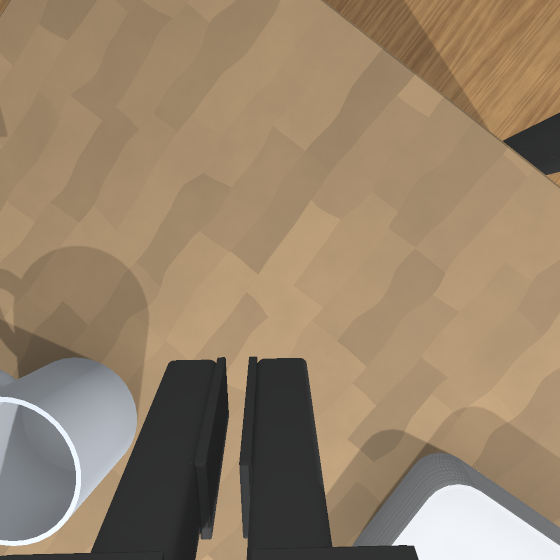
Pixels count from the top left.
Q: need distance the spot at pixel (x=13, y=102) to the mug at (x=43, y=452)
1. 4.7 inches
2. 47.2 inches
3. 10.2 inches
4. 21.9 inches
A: 3
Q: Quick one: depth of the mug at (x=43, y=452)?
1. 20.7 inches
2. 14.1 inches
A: 2
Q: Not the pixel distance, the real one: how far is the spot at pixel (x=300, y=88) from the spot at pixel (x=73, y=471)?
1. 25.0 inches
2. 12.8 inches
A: 2
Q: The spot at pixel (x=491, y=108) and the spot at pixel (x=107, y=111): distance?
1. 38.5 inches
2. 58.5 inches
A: 1
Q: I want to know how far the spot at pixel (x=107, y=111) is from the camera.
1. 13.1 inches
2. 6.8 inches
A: 1
